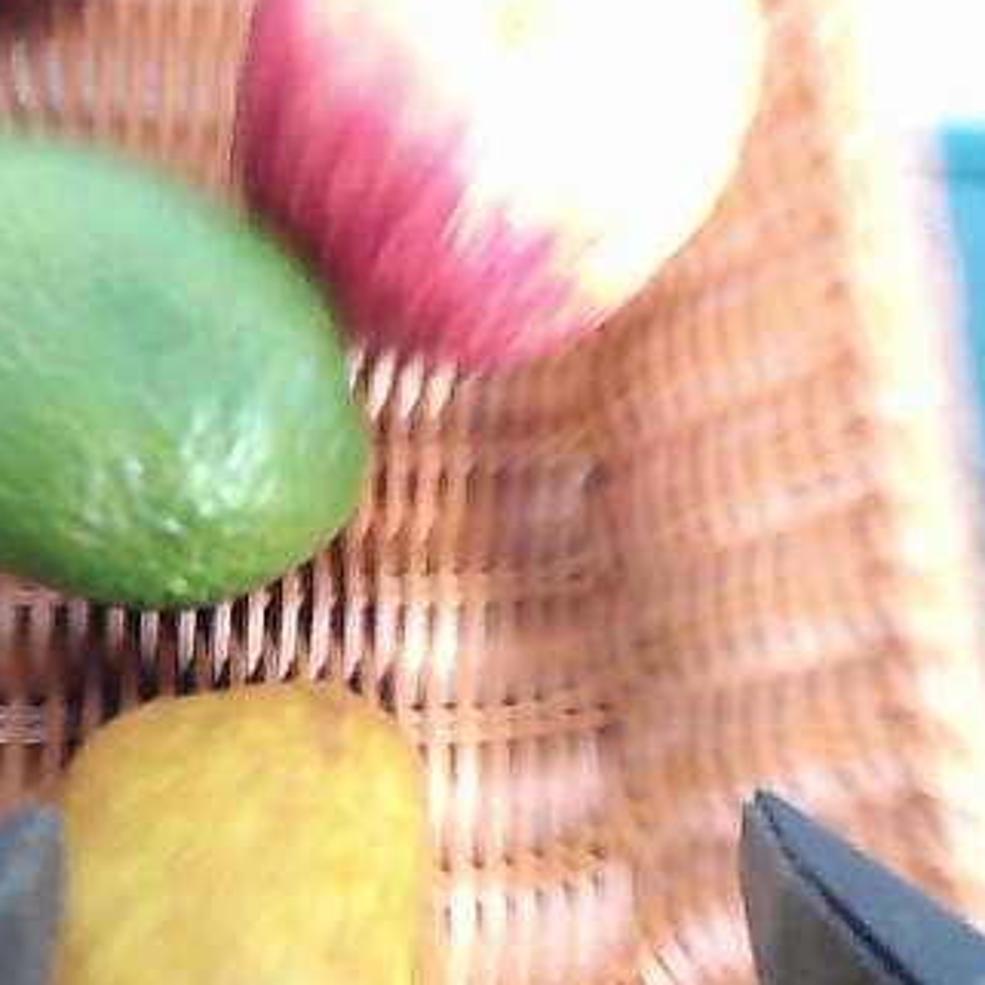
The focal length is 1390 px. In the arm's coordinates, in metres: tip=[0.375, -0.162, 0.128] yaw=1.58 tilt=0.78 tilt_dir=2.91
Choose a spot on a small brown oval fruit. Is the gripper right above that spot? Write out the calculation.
Small brown oval fruit: pixel (231, 949)
Going straight down, the gripper lands at: (322, 907)
Gap right in the image ≈ -0.011 m
Gap up in the image ≈ -0.005 m
Image right, in the arm's axes = (cos(yaw), sin(yaw)) = (cos(1.58), sin(1.58)) = (-0.009, 1.000)
Image up, in the arm's axes = (-sin(yaw), cos(yaw)) = (-1.000, -0.009)
Move = gap right × image right + gap up × image up = -0.011 × (-0.009, 1.000) + (-0.005) × (-1.000, -0.009) = (0.005, -0.011) m
Goal = tip + move = (0.375, -0.162) + (0.005, -0.011) = (0.380, -0.173) m
Length of the move = √(0.005² + (-0.011)²) = 0.012 m
Lined up (within 0.02 m)? 0.012 < 0.02, so yes
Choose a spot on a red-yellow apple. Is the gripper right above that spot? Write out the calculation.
Red-yellow apple: pixel (510, 62)
Going straight down, the gripper lands at: (322, 907)
Gap right in the image ≈ 0.016 m
Gap up in the image ≈ 0.100 m
Image right, in the arm's axes = (cos(yaw), sin(yaw)) = (cos(1.58), sin(1.58)) = (-0.009, 1.000)
Image up, in the arm's axes = (-sin(yaw), cos(yaw)) = (-1.000, -0.009)
Move = gap right × image right + gap up × image up = 0.016 × (-0.009, 1.000) + 0.100 × (-1.000, -0.009) = (-0.100, 0.015) m
Goal = tip + move = (0.375, -0.162) + (-0.100, 0.015) = (0.275, -0.147) m
Length of the move = √((-0.100)² + 0.015²) = 0.101 m
Lined up (within 0.02 m)? 0.101 ≥ 0.02, so no
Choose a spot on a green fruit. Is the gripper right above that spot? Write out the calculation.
Green fruit: pixel (65, 366)
Going straight down, the gripper lands at: (322, 907)
Gap right in the image ≈ -0.035 m
Gap up in the image ≈ 0.064 m
Image right, in the arm's axes = (cos(yaw), sin(yaw)) = (cos(1.58), sin(1.58)) = (-0.009, 1.000)
Image up, in the arm's axes = (-sin(yaw), cos(yaw)) = (-1.000, -0.009)
Move = gap right × image right + gap up × image up = -0.035 × (-0.009, 1.000) + 0.064 × (-1.000, -0.009) = (-0.064, -0.036) m
Goal = tip + move = (0.375, -0.162) + (-0.064, -0.036) = (0.311, -0.198) m
Length of the move = √((-0.064)² + (-0.036)²) = 0.073 m
Lined up (within 0.02 m)? 0.073 ≥ 0.02, so no
